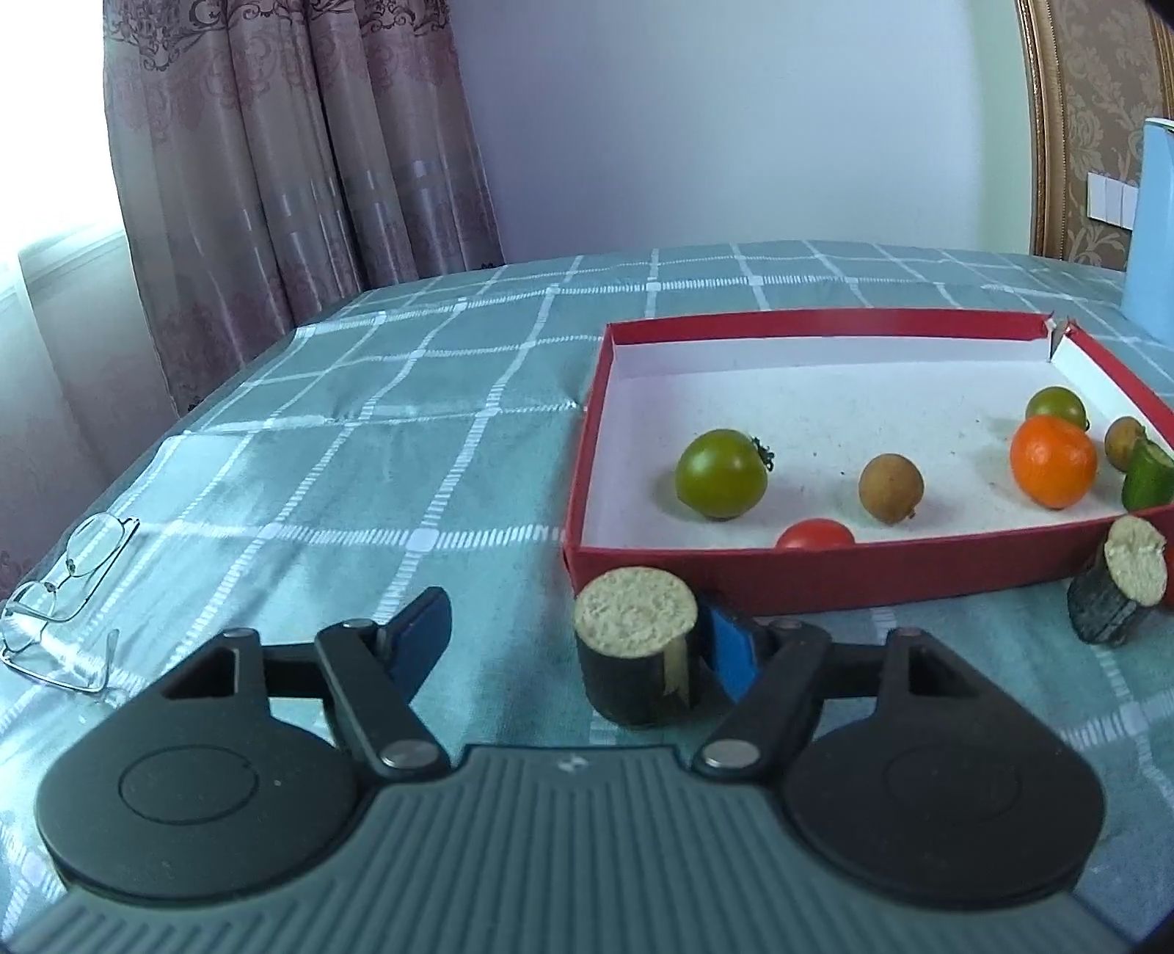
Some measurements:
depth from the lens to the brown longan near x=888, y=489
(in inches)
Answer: 7.0 in or so.
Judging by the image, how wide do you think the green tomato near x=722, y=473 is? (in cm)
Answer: That'd be about 3.5 cm.
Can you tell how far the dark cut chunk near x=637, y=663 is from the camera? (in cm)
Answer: 12.8 cm from the camera.
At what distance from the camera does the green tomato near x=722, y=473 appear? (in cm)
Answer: Roughly 19.2 cm.
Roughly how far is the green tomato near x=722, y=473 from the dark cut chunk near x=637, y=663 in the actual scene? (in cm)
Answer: Estimated: 8.7 cm.
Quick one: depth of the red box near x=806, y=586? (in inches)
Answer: Somewhere near 6.0 in.
